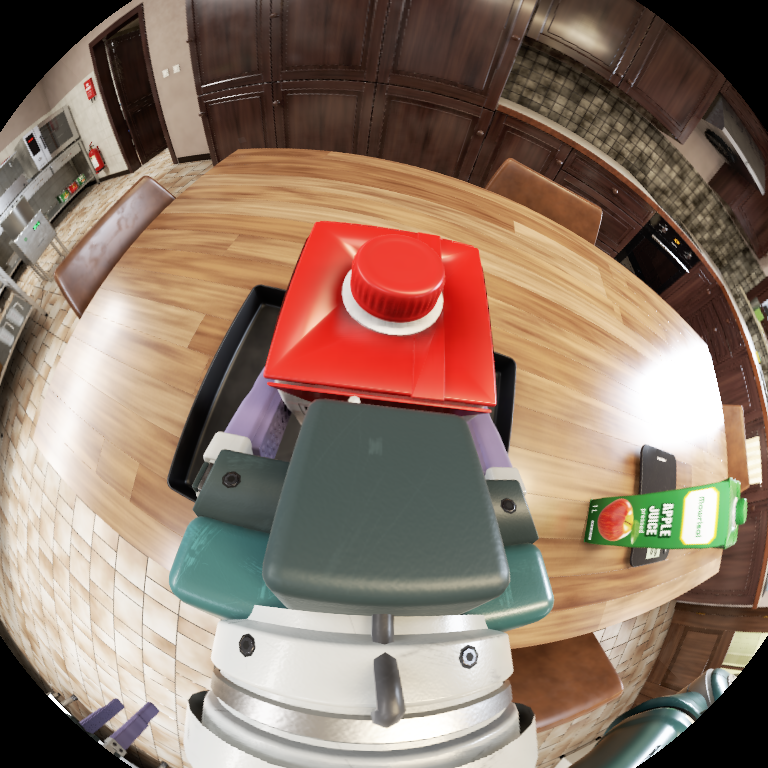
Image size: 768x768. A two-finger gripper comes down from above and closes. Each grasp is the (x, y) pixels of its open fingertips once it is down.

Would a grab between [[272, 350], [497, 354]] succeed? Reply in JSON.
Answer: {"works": false, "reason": "slips"}

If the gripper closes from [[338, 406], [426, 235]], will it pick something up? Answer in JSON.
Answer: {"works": false, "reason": "blocked"}

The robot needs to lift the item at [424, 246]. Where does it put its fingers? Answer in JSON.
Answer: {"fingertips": [[317, 273], [469, 308]]}

